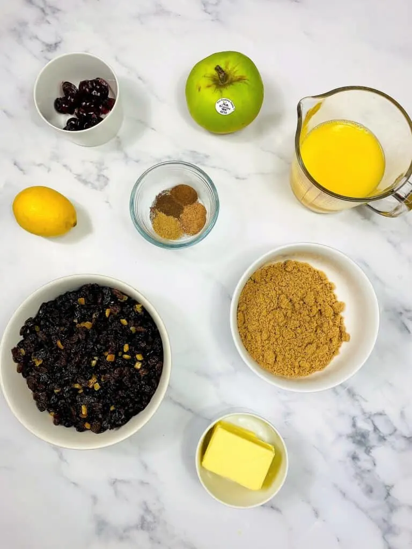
Find out if the surface at (132, 223) is farther than 50 cm from the camera
Answer:
yep
Quick check: how far is the green apple seen at (225, 92) from the white bowl of brown sugar seen at (304, 317) (centimeters)?
Answer:
The distance separating the green apple seen at (225, 92) and the white bowl of brown sugar seen at (304, 317) is roughly 24.8 cm.
distance the block of butter seen at (238, 455) and the clear glass bowl seen at (167, 181)
I need it in centimeters.
Answer:
From the block of butter seen at (238, 455) to the clear glass bowl seen at (167, 181) it is 30.8 cm.
Looking at this photo, what's the depth of the block of butter seen at (238, 455) (centimeters)?
Answer:
Along the camera's viewing axis, the block of butter seen at (238, 455) is 75.5 cm out.
Please tell me the depth of the surface at (17, 385) as seen from the camera. I need it in centimeters.
Answer:
In this image, the depth of the surface at (17, 385) is roughly 74.3 cm.
Distance from the surface at (257, 44) to the surface at (132, 223) (centimeters)?
Answer:
The estimated distance from the surface at (257, 44) to the surface at (132, 223) is 25.0 cm.
depth from camera for the clear glass bowl seen at (167, 181)
I need it in centimeters.
Answer:
The depth of the clear glass bowl seen at (167, 181) is 82.8 cm.
How far is the green apple seen at (225, 92) from where the picture was taken (centimeters)?
Answer:
The green apple seen at (225, 92) sits 75.8 cm from the camera.
